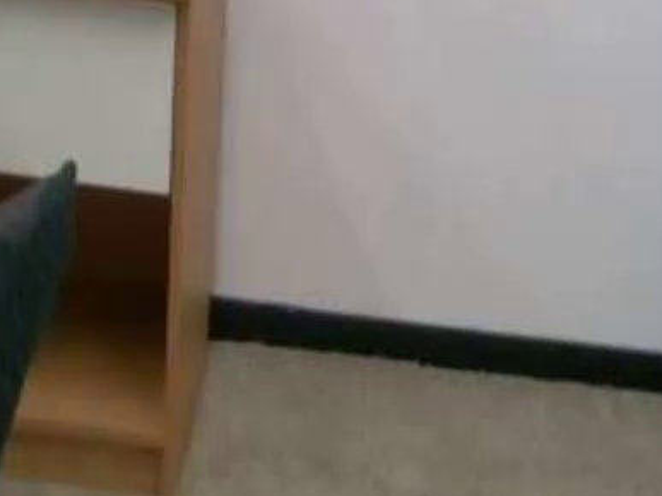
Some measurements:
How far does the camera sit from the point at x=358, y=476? 39.6 inches
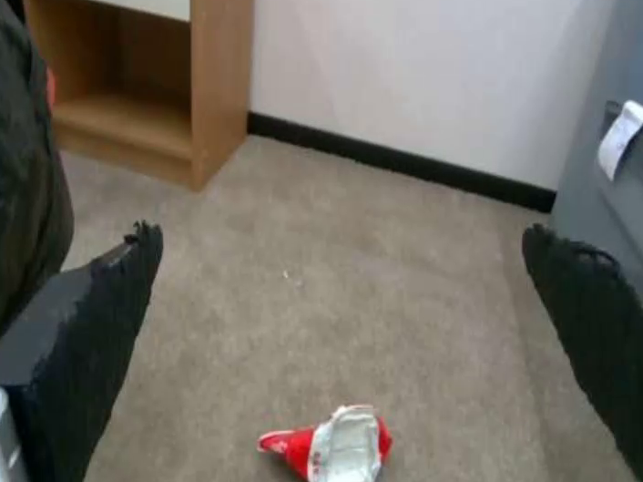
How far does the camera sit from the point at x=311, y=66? 45.5 inches
